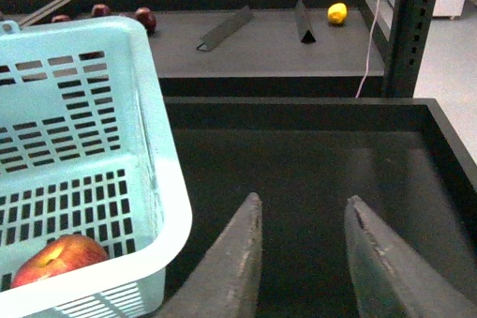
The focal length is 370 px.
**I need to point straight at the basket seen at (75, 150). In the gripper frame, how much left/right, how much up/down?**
25.7 cm to the left, 19.3 cm down

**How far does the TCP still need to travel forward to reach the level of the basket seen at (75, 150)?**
31.2 cm

